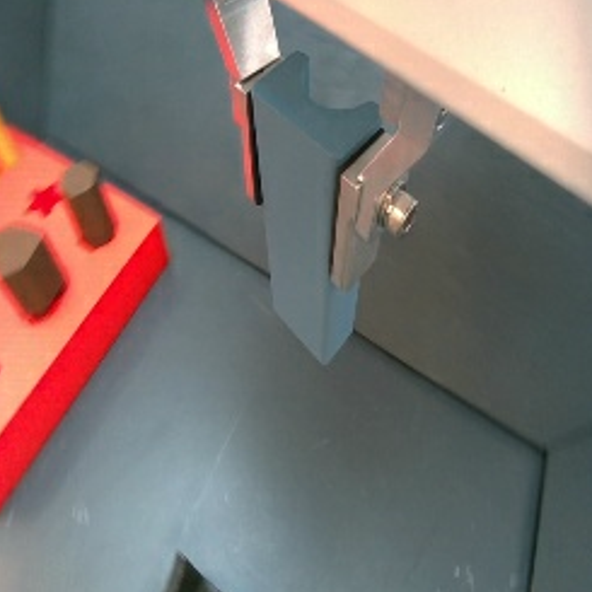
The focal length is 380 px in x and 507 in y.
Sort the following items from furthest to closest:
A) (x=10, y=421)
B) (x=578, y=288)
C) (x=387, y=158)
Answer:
1. (x=578, y=288)
2. (x=10, y=421)
3. (x=387, y=158)

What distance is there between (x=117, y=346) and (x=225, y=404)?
119mm

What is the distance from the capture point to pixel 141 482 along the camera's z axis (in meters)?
0.312

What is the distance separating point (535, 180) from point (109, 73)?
1.501 ft

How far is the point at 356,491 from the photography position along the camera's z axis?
1.043 ft

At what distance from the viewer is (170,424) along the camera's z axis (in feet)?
1.100

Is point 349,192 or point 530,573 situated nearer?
point 349,192

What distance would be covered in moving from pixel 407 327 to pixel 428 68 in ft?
1.000

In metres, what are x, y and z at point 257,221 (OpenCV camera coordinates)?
(-0.041, -0.060, 0.402)

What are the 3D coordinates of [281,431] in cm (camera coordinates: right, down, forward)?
(-1.3, 9.1, 33.7)

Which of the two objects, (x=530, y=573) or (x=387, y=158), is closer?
(x=387, y=158)

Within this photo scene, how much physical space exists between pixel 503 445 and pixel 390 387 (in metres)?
0.106

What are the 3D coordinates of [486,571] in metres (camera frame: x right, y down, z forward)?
(0.150, 0.163, 0.296)

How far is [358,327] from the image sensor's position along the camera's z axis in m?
0.377

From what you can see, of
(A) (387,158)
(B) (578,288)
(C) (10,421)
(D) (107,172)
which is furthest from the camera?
(D) (107,172)

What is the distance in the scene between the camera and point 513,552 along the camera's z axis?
0.303 metres

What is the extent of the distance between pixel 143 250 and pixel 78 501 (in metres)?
0.175

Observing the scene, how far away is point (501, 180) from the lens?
1.048 ft

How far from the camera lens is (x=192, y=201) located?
16.80 inches

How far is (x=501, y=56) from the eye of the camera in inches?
2.50

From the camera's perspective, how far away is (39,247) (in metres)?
0.293

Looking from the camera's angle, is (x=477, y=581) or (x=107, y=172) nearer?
(x=477, y=581)

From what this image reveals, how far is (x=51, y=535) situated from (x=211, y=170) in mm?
291
